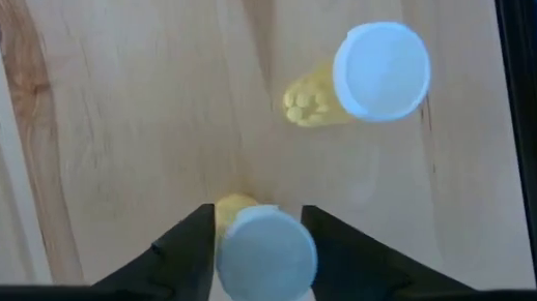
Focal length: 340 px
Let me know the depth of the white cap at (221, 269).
84 mm
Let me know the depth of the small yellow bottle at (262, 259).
83 mm
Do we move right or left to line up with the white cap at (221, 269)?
left
